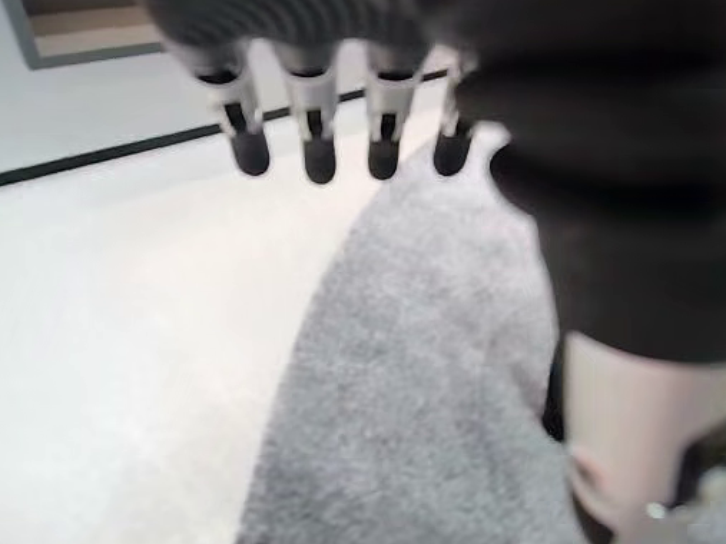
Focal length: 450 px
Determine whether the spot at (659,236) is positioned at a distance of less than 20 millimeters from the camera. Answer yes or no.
no

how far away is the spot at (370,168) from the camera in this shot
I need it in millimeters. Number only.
159

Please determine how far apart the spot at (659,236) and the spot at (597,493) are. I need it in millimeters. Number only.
55

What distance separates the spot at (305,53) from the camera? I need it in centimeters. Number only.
9.2

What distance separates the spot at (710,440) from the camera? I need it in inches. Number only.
2.5

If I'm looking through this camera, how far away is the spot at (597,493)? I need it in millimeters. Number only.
76

